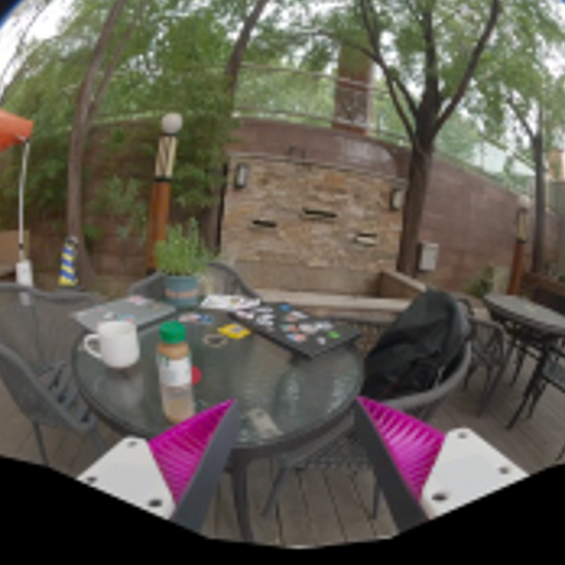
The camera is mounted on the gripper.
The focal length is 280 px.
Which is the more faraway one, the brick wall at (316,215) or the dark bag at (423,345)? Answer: The farther one is the brick wall.
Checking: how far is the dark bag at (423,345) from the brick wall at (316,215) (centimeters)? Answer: Estimated: 316.1 cm.
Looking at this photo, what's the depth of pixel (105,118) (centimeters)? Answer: Roughly 256.7 cm.
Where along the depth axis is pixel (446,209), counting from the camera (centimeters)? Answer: It's about 396.6 cm away.
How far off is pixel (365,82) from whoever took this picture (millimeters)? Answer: Estimated at 3278 mm.
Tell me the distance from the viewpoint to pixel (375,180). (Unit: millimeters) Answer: 3649 mm.
